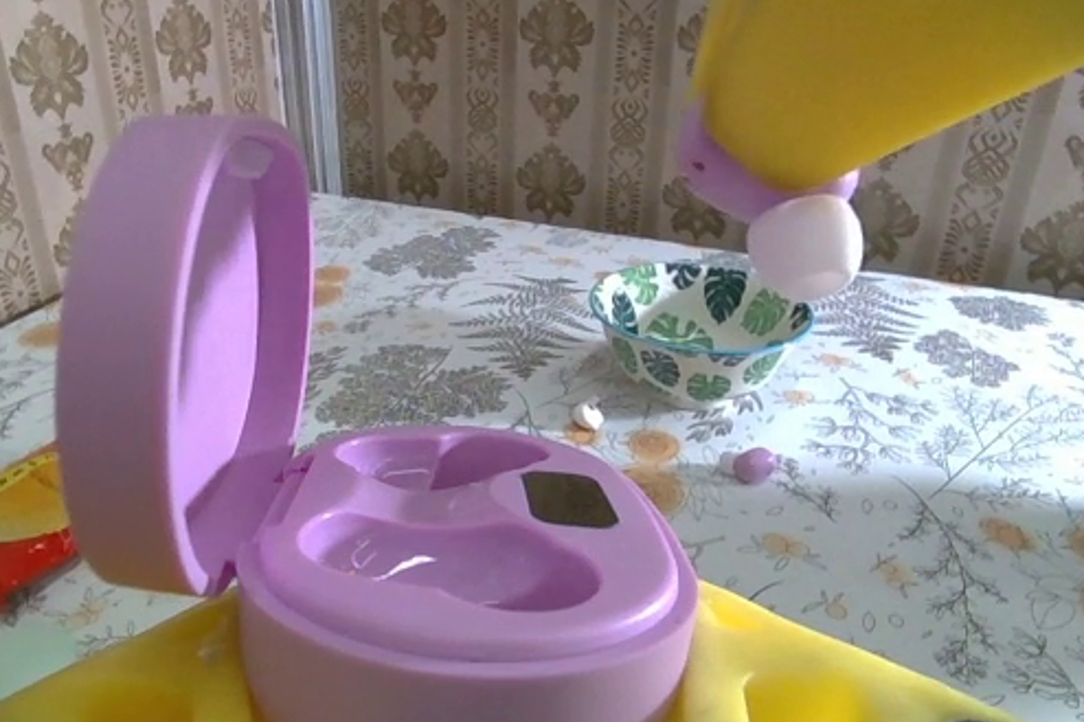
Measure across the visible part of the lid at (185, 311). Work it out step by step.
Real size ~ 3.9 cm
Edge pixels: (165, 590), (200, 117)
Size in the image = sqrt((200 - 165)**2 + (590 - 117)**2) = 474 px
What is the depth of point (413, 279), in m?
0.657
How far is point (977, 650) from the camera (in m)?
0.327
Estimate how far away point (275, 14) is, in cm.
82.7
